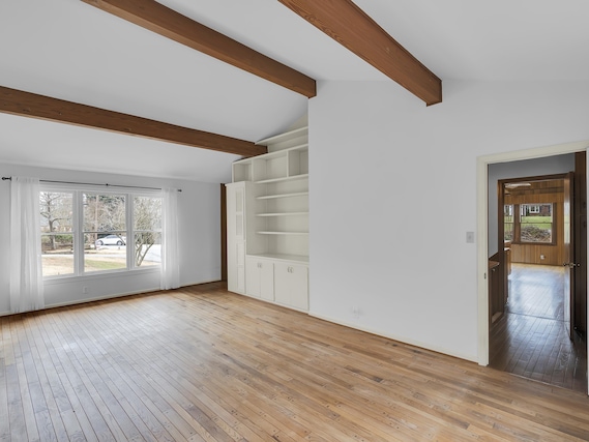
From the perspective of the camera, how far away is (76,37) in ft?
9.72

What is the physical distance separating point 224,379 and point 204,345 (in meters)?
0.87

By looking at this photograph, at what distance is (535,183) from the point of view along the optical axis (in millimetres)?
8511

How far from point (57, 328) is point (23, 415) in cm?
225

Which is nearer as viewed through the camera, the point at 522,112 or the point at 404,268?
the point at 522,112

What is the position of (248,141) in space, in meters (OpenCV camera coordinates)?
(-0.86, -1.51, 5.87)

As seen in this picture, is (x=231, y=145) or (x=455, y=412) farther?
(x=231, y=145)

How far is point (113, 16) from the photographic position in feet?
9.26

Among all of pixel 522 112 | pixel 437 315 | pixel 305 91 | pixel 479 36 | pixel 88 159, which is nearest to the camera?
pixel 479 36

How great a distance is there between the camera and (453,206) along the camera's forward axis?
320cm

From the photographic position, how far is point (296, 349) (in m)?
3.43

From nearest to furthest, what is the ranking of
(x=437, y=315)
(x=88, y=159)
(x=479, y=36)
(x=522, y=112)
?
(x=479, y=36), (x=522, y=112), (x=437, y=315), (x=88, y=159)

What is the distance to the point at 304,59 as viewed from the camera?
3.63 metres

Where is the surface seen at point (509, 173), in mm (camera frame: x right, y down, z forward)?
(3360, -744, 4846)

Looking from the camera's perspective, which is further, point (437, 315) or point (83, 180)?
point (83, 180)

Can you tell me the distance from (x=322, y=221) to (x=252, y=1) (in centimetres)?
273

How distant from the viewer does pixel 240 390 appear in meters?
2.59

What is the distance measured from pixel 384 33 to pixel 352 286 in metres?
2.86

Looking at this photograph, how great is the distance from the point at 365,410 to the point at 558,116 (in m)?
2.84

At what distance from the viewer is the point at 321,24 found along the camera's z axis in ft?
6.83

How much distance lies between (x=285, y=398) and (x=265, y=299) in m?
3.01

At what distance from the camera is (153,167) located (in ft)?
19.4

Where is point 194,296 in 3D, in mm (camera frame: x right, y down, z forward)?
(-1908, 1435, 5887)
